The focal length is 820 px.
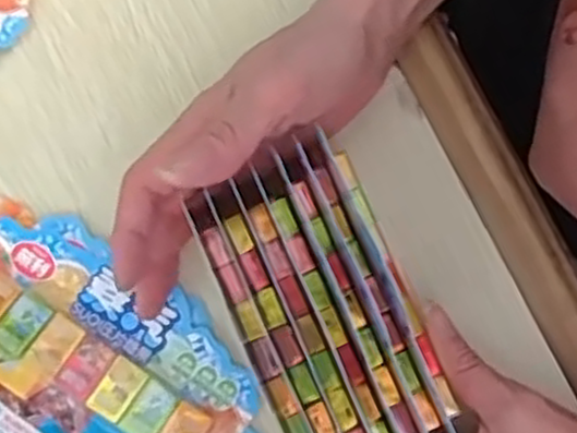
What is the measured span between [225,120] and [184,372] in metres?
0.122

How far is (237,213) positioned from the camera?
1.141 ft

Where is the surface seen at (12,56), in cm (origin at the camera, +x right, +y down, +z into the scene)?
(-13.4, -7.8, 40.2)

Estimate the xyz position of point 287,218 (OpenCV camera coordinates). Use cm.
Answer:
(0.0, 0.1, 34.7)

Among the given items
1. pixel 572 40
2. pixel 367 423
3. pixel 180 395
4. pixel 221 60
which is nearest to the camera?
pixel 572 40

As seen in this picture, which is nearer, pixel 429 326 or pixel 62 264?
pixel 429 326

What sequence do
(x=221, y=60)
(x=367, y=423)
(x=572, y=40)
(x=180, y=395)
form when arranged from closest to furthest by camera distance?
(x=572, y=40)
(x=367, y=423)
(x=180, y=395)
(x=221, y=60)

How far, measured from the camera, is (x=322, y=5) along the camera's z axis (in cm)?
33.5

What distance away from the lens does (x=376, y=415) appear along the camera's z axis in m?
0.329

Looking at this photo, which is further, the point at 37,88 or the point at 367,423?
the point at 37,88

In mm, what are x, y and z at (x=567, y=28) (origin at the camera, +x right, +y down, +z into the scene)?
(96, -64, 283)

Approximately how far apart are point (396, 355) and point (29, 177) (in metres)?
0.193

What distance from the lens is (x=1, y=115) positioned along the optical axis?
39.8 centimetres

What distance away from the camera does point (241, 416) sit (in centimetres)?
36.1

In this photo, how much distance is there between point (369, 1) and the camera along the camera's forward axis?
0.326 metres

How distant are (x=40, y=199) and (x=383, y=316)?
17.3 cm

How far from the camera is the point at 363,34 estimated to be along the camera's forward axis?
32.3 centimetres

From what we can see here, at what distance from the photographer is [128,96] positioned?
0.396m

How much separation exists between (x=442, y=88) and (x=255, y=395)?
164 millimetres

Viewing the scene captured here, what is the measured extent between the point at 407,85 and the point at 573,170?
12.1cm

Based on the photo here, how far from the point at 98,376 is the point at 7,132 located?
5.13 inches

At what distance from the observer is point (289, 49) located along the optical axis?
1.032 feet
